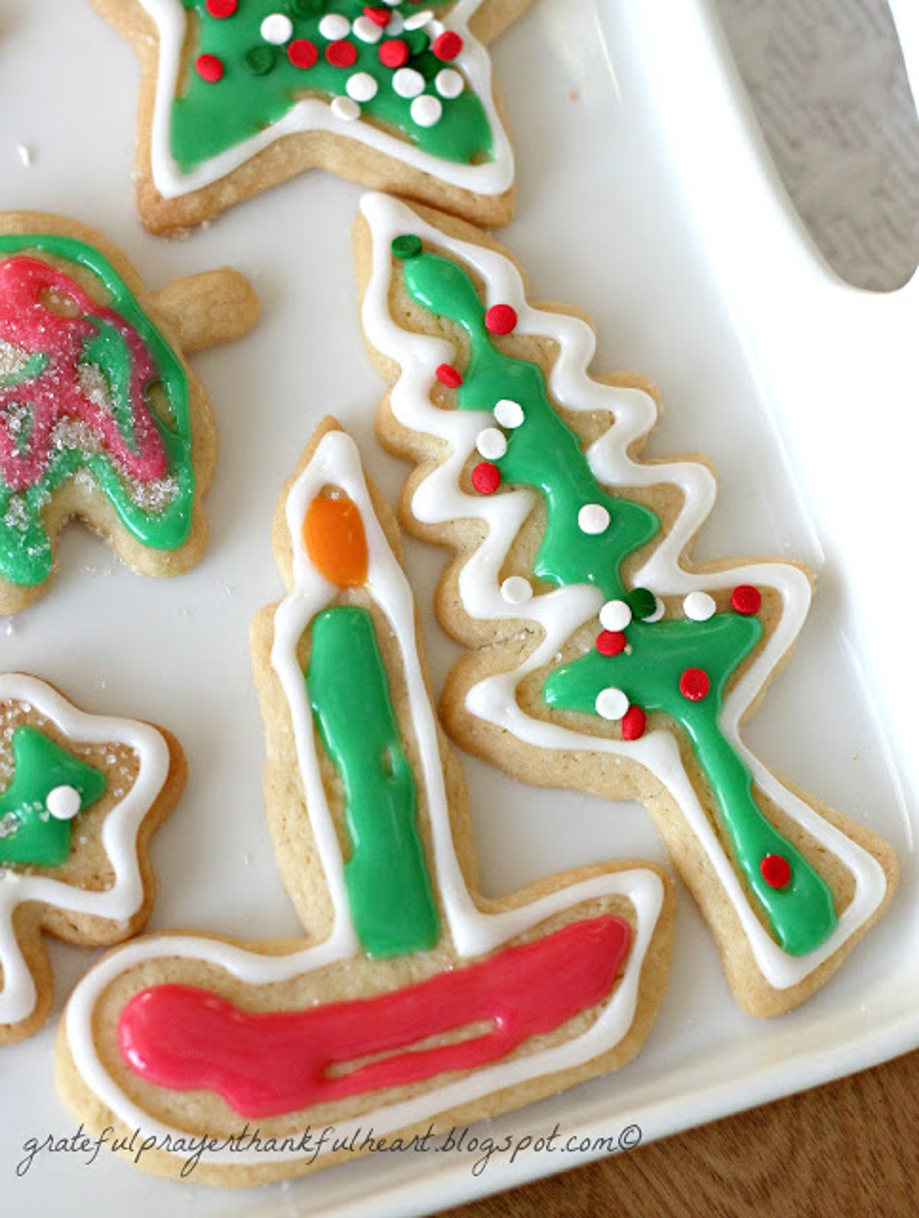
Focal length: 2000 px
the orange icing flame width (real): 0.8 cm
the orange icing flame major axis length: 1.2 cm
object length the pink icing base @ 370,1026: 6.0 cm
